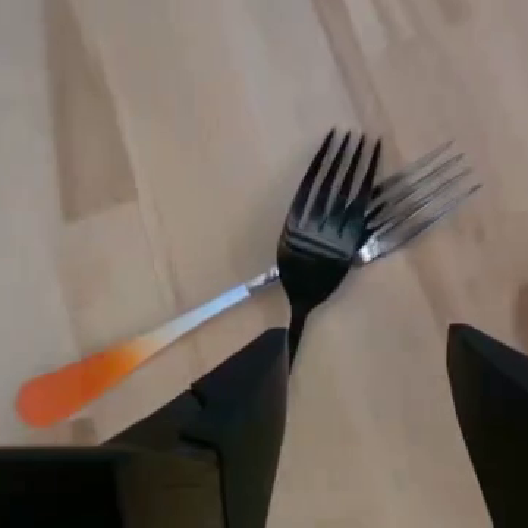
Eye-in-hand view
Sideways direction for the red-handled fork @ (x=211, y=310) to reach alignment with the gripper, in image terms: right.
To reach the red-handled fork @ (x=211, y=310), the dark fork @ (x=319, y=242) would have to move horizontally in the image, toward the left.
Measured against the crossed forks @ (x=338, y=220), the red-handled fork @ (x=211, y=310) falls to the left in the image.
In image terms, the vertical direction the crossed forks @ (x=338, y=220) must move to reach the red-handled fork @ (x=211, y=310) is down.
